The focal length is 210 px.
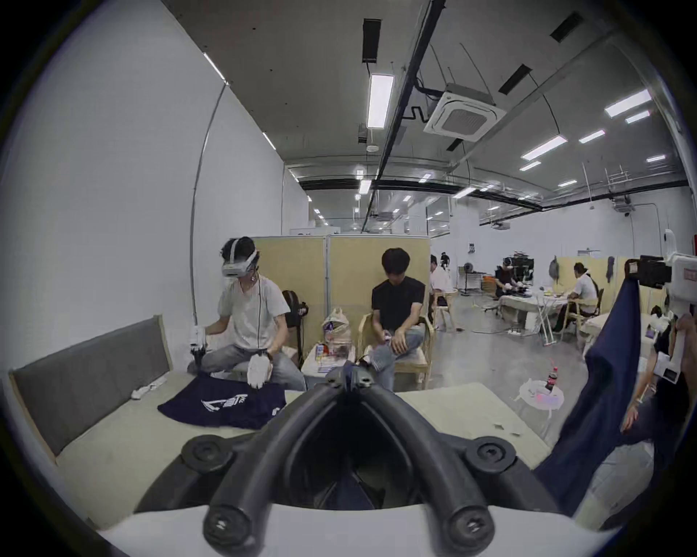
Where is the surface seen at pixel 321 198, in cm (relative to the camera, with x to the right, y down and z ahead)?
(-94.8, -288.7, 695.0)

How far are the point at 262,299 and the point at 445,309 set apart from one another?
2811 millimetres

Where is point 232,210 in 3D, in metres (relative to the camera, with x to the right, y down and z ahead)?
(-1.263, -0.754, 1.932)

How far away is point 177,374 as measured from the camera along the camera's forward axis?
0.939m

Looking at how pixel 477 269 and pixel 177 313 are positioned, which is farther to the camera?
pixel 477 269

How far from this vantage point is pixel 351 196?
6976 millimetres

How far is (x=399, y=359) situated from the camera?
1419 millimetres

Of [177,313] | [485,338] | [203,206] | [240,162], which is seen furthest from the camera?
[485,338]

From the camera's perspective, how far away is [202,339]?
3.116 feet

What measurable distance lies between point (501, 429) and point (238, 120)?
335.6 cm

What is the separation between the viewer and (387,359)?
4.058ft

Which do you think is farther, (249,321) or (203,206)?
(203,206)

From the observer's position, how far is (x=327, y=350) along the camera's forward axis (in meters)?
1.737

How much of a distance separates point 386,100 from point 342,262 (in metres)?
2.402

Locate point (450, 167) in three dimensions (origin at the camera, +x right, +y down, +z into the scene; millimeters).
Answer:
(3621, -3962, 6032)

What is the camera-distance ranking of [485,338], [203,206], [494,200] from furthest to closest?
[494,200], [485,338], [203,206]

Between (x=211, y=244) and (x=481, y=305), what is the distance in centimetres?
583.1

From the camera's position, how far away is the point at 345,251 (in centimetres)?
194.6

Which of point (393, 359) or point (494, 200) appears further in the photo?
point (494, 200)

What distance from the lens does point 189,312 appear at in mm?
1309

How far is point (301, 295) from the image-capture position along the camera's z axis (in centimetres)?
193.9

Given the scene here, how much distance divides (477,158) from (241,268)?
26.961ft

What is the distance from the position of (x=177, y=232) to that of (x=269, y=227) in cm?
191.7
